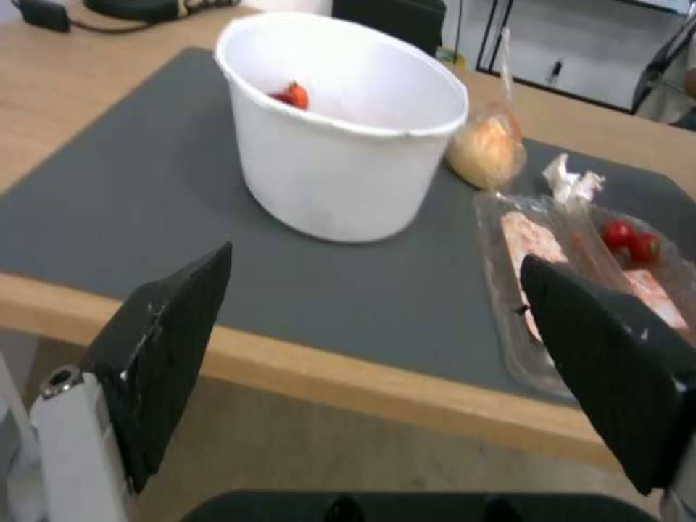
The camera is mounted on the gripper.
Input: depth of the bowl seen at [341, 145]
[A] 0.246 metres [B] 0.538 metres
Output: [A] 0.246 metres
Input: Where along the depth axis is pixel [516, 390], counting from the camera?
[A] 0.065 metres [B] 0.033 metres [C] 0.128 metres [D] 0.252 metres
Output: [D] 0.252 metres
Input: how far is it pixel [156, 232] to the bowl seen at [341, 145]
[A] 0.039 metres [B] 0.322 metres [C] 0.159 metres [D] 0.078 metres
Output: [C] 0.159 metres
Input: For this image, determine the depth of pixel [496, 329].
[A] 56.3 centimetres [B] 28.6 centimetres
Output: [B] 28.6 centimetres
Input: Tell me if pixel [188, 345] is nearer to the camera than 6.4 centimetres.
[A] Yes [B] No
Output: [B] No
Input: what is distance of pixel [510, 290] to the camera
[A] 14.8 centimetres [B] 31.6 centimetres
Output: [B] 31.6 centimetres
